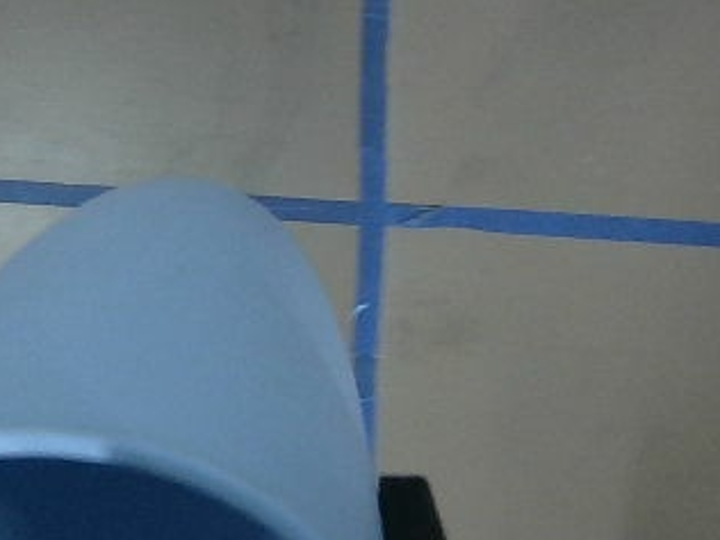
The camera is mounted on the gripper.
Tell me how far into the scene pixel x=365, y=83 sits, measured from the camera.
37.2 centimetres
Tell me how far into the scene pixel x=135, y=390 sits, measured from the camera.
12.2 centimetres
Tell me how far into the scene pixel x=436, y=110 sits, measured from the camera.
37.6 centimetres
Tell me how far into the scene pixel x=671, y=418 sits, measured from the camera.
43.1 centimetres
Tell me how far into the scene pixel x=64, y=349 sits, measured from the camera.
12.9 centimetres
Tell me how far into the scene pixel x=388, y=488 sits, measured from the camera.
15.7 centimetres
